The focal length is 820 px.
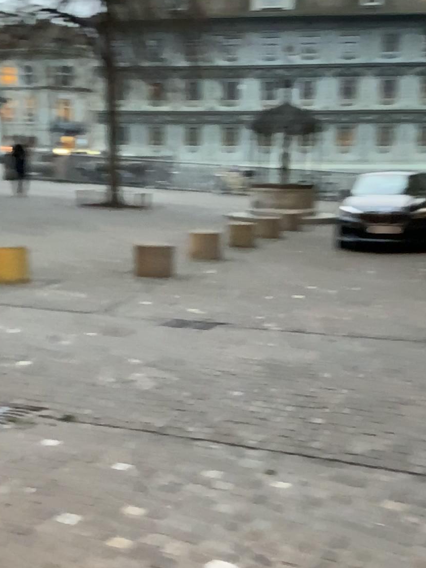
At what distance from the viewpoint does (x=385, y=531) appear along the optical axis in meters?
3.08

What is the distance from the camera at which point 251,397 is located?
15.9 ft

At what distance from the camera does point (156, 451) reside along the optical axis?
3.97 meters

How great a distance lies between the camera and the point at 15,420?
4.40 m

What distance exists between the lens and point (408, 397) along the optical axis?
482cm

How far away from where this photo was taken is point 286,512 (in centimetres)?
325

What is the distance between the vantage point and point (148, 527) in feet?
10.1
